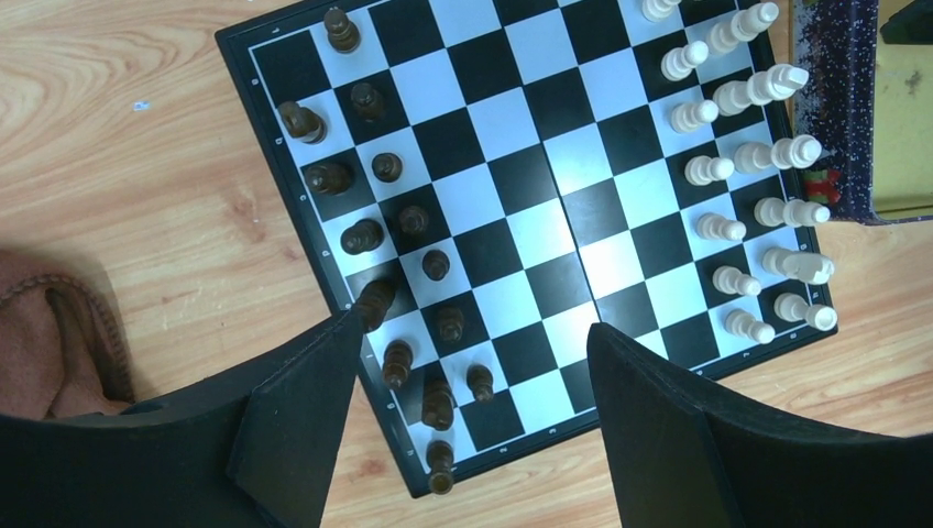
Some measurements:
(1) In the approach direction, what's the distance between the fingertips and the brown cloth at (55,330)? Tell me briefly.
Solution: Estimated 45 millimeters.
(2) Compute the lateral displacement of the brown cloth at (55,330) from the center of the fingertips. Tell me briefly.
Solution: From here, 216 millimeters left.
